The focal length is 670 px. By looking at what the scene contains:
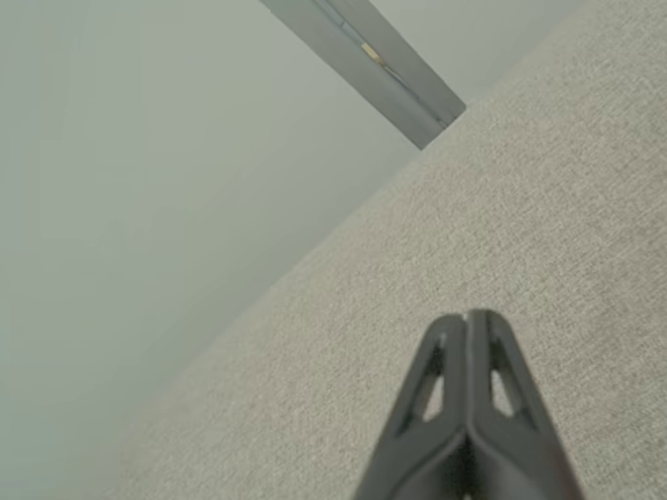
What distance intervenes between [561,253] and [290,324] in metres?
0.21

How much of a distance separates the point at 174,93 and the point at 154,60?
0.04m

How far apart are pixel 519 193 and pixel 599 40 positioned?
4.20 inches

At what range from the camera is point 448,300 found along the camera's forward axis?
0.29m

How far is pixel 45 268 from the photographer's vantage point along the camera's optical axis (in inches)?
34.18

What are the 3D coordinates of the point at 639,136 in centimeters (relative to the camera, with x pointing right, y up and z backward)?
(12.3, 4.6, -25.6)

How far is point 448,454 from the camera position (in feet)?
0.24

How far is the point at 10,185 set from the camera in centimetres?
81.2

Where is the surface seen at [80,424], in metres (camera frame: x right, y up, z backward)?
(-0.351, -0.249, -1.005)

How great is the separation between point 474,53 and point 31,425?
31.03 inches

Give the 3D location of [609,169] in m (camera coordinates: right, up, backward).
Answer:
(0.111, 0.033, -0.258)

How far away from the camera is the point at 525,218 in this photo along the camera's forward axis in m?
0.28

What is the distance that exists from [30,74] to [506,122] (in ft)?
1.85

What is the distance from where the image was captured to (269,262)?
0.86m

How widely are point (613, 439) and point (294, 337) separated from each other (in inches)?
9.24

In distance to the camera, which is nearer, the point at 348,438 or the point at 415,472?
the point at 415,472

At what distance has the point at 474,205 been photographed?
1.068 ft

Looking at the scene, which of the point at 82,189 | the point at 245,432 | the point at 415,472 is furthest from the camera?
the point at 82,189

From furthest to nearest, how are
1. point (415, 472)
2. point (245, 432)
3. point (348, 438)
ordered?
point (245, 432) → point (348, 438) → point (415, 472)

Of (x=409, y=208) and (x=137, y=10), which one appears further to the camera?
(x=137, y=10)

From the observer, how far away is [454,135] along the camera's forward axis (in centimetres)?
41.7

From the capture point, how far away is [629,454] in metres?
0.18
